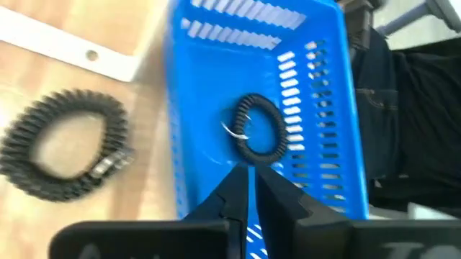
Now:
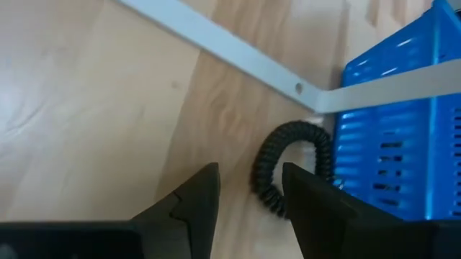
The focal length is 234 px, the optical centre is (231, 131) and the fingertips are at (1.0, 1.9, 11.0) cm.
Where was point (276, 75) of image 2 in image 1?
[55, 40]
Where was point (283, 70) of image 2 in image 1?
[68, 36]
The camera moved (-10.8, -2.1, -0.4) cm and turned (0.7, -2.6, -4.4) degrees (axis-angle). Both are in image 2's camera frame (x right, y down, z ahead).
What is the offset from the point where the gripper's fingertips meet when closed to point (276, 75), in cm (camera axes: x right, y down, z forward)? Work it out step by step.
Match in image 1: (55, 40)
Lens distortion: small
With the camera's turn undone = (55, 40) rotated by (-0.7, 2.6, 4.4) degrees = (79, 34)
Disparity in x = 79 − 276 = -197 px
Pixels from centre = 79 − 231 = -152 px
Depth = (focal length × move right − pixels from centre × move ahead) / disparity = (234 × (-10.8) − (-152) × (-0.4)) / (-197) = (-2527.2 − 60.8) / (-197) = -2588 / (-197) = 13.1 cm
Right of the camera = (x − centre x) × depth / focal length = (276 − 231) × 13.1 / 234 = 2.5 cm
Down from the camera = (y − centre y) × depth / focal length = (75 − 131) × 13.1 / 234 = -3.1 cm
From the fingertips = (right, down, depth) − fingertips = (2.5, -3.1, 13.1) − (1.0, 1.9, 11.0) = (1.5, -5.0, 2.1) cm
Between the fingers? no
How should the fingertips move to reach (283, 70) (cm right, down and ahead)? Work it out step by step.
Match in image 1: (68, 36)
Lens distortion: small
With the camera's turn undone = (68, 36) rotated by (-0.7, 2.6, 4.4) degrees = (91, 31)
Disparity in x = 91 − 283 = -192 px
Pixels from centre = 91 − 231 = -140 px
Depth = (focal length × move right − pixels from centre × move ahead) / disparity = (234 × (-10.8) − (-140) × (-0.4)) / (-192) = (-2527.2 − 56) / (-192) = -2583.2 / (-192) = 13.5 cm
Right of the camera = (x − centre x) × depth / focal length = (283 − 231) × 13.5 / 234 = 3.0 cm
Down from the camera = (y − centre y) × depth / focal length = (70 − 131) × 13.5 / 234 = -3.5 cm
From the fingertips = (right, down, depth) − fingertips = (3.0, -3.5, 13.5) − (1.0, 1.9, 11.0) = (2.0, -5.4, 2.5) cm
Between the fingers? no
